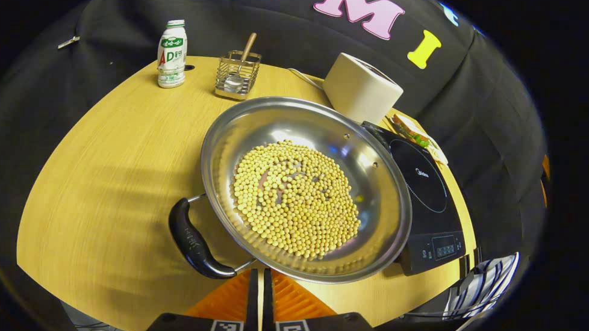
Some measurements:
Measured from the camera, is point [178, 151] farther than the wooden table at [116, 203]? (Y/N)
Y.
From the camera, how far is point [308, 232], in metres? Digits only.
0.218
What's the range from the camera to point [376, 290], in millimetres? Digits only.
204
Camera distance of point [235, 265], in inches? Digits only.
6.7
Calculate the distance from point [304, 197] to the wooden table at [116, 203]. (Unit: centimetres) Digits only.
24.6
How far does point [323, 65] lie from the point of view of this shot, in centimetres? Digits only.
67.4
